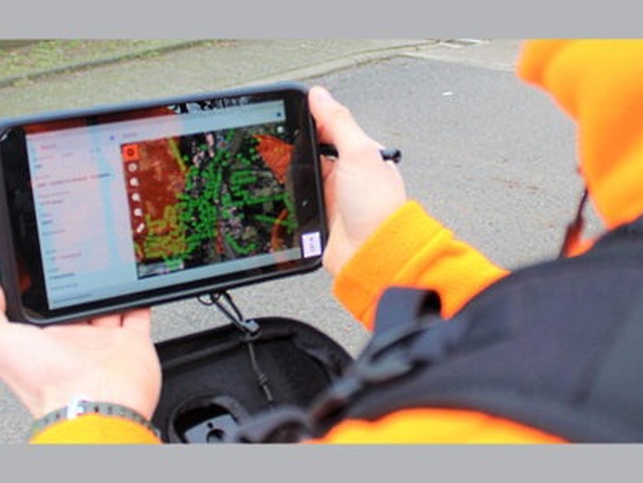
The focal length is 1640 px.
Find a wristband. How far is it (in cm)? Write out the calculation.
Pixel: (89, 408)
Edges: (31, 424), (142, 414)
Size in the image = √((142 - 31)² + (424 - 414)²) = 111 px
Real size ≈ 6.3 cm
Distance from the camera = focal length · real size / size in the image = 1640 · 6.3 / 111 = 93.1 cm
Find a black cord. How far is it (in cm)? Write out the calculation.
Pixel: (245, 327)
Edges: (217, 292), (275, 401)
Size in the image = √((275 - 217)² + (401 - 292)²) = 123 px
Real size ≈ 9.1 cm
Distance from the camera = focal length · real size / size in the image = 1640 · 9.1 / 123 = 121.3 cm
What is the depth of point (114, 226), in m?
1.087
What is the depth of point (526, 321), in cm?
67.9
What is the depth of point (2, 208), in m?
1.043
